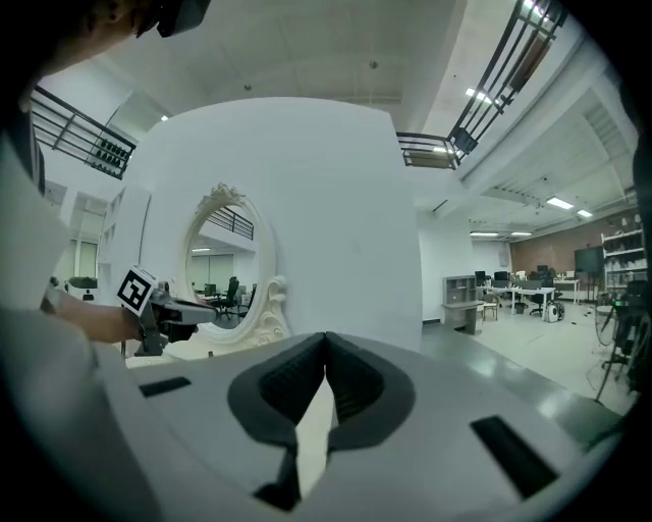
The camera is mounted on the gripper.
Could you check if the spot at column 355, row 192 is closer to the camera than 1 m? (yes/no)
yes
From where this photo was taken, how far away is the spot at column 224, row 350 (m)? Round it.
Depth: 0.53 m.
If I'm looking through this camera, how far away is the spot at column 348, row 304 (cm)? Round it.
Approximately 54 cm.
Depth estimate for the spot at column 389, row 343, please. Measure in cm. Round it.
The spot at column 389, row 343 sits about 50 cm away.
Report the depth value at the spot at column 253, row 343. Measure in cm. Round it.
Roughly 52 cm from the viewpoint.
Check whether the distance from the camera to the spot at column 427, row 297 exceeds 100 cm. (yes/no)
yes
